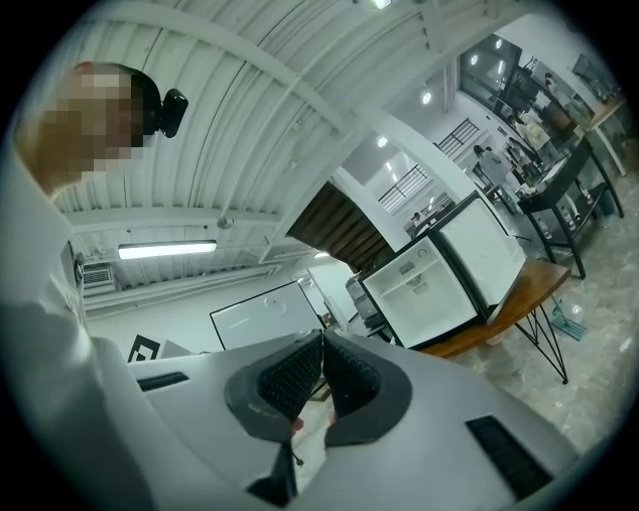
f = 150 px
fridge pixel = (429, 283)
